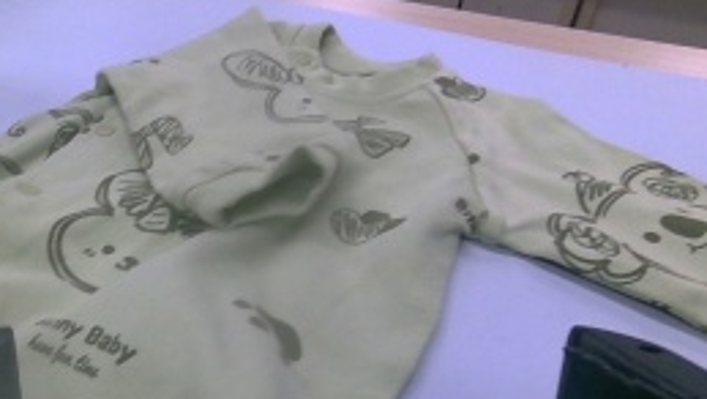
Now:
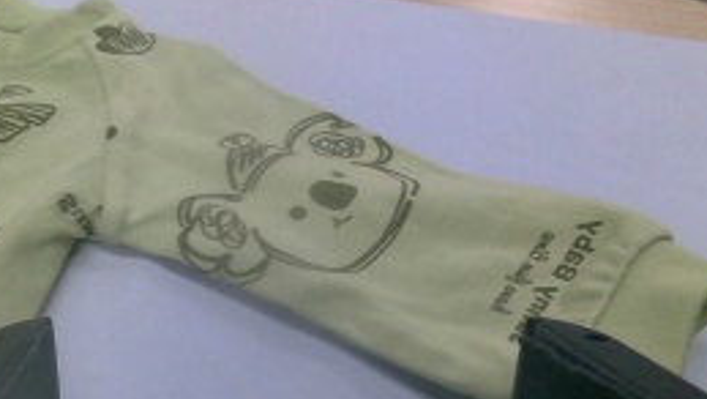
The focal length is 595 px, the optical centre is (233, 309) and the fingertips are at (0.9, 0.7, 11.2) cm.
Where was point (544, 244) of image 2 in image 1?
out of view
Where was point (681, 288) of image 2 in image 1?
out of view
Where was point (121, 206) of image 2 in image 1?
[499, 214]
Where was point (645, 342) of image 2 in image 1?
out of view
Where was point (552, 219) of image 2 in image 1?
out of view
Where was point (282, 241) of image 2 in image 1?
[650, 256]
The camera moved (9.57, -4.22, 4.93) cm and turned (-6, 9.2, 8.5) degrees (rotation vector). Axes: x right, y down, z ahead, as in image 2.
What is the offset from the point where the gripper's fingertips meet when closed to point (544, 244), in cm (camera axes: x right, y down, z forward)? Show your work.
In image 1: out of view, so can't triangulate
Depth by eye ~ 17.9 cm
Right of the camera = (x - centre x) * depth / focal length = (544 - 233) * 17.9 / 595 = 9.4 cm
Down from the camera = (y - centre y) * depth / focal length = (244 - 309) * 17.9 / 595 = -2.0 cm
From the fingertips = (right, down, depth) - fingertips = (9.4, -2.0, 17.9) - (0.9, 0.7, 11.2) = (8.5, -2.7, 6.7) cm
If I closed now, would that point be between the fingertips? no
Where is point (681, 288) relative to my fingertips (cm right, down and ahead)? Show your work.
In image 1: out of view, so can't triangulate
Depth by eye ~ 15.3 cm
Right of the camera = (x - centre x) * depth / focal length = (681 - 233) * 15.3 / 595 = 11.5 cm
Down from the camera = (y - centre y) * depth / focal length = (288 - 309) * 15.3 / 595 = -0.5 cm
From the fingertips = (right, down, depth) - fingertips = (11.5, -0.5, 15.3) - (0.9, 0.7, 11.2) = (10.6, -1.2, 4.1) cm
If I closed now, would that point be between the fingertips? no
